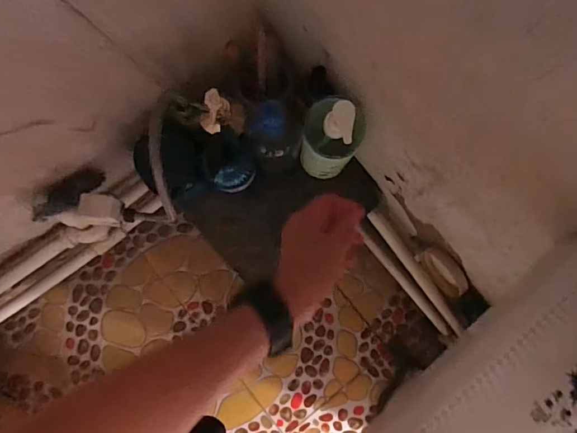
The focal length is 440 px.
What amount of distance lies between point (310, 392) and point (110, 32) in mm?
815

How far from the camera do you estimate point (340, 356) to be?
0.994m

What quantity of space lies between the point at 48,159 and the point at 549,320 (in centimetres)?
60.8

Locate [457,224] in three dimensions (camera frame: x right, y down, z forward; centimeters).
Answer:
(23.6, 1.1, 60.7)

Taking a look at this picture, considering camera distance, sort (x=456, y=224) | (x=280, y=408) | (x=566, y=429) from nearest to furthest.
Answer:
(x=566, y=429), (x=456, y=224), (x=280, y=408)

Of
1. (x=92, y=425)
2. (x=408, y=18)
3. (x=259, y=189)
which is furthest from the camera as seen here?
(x=259, y=189)

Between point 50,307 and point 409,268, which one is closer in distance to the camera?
point 409,268

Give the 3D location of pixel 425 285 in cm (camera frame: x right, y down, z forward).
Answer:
(25.6, 12.7, 80.9)

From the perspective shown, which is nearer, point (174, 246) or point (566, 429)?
point (566, 429)

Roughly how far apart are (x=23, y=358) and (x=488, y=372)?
0.999m

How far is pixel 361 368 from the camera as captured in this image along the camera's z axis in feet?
3.239

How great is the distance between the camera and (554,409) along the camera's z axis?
34.9 centimetres

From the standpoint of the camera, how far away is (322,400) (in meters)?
0.990

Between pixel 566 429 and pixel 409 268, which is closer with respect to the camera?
pixel 566 429

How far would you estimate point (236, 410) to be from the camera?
976mm

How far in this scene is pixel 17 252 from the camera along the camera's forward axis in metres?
0.752

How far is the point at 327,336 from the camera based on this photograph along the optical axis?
99.7 centimetres

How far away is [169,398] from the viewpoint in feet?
1.029

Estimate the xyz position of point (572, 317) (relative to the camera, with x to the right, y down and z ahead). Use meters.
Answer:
(0.235, 0.083, 0.353)

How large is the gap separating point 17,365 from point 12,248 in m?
0.401

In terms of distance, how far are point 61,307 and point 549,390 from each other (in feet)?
3.126

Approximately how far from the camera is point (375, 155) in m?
0.696

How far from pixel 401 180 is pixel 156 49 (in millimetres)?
391
